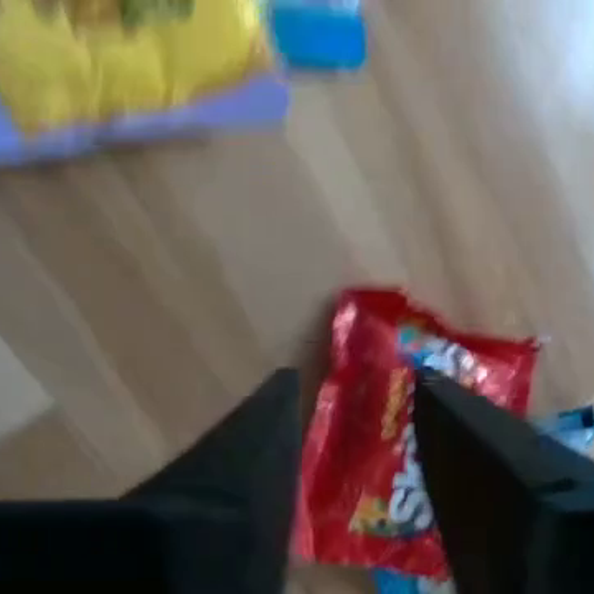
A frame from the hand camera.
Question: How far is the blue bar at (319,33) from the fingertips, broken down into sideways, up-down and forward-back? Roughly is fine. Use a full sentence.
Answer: The gripper-frame move from the fingertips to the blue bar at (319,33) is 1cm left, 7cm up and 6cm forward.

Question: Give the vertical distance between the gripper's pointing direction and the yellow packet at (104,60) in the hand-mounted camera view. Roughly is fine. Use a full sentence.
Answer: In the end effector's frame, the yellow packet at (104,60)'s up/down displacement from the approach line is 6cm up.

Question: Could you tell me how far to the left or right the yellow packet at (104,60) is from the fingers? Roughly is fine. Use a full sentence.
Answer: Centering the tool tip on the yellow packet at (104,60) calls for a sideways translation of 5cm left.

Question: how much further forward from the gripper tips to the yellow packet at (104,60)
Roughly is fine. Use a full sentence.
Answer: Only counting the approach direction, the yellow packet at (104,60) is forward of the fingertip plane by 3cm.

